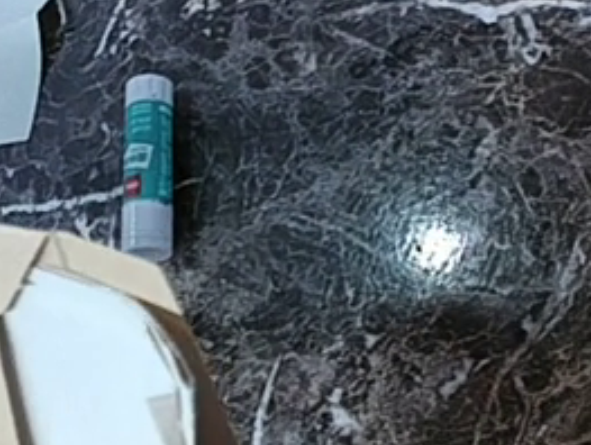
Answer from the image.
Please tell me the depth of the spot at [574, 284] as seen from the camera. Measure in meters. Number only. 0.237
Measure the straight-line distance from the spot at [255, 14] to the spot at [261, 25]. Measure in meters. Number only. 0.009
What's the depth of the spot at [252, 84] in this frame (meters)? Number only. 0.347
camera to the spot at [75, 109] longer than camera to the spot at [142, 86]? Yes or no? yes
